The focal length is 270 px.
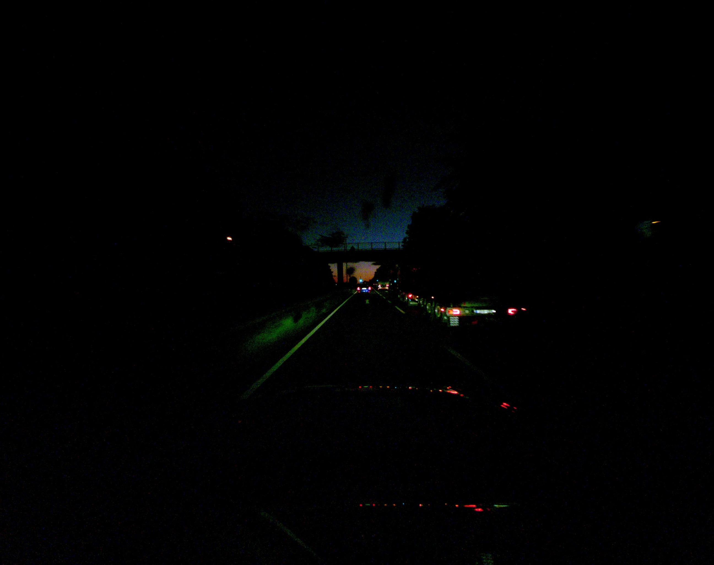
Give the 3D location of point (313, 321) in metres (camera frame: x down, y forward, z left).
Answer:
(1.53, 10.14, 1.84)

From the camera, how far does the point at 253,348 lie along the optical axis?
198 inches

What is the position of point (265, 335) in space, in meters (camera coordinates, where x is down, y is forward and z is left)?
(1.16, 5.83, 2.10)

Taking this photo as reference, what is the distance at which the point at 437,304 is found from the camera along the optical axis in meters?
9.05

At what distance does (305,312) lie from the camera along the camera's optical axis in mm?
8776

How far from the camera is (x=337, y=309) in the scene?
49.0 feet

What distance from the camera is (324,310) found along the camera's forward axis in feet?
44.7

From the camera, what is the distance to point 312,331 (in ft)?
26.8

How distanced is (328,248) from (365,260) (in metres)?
6.36

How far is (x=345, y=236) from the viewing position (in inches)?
2170

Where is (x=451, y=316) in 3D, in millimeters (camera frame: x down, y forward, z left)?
(1036, 7838, -2623)

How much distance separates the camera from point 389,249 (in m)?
35.3

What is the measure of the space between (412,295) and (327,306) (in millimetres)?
4713

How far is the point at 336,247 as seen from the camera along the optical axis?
117 feet
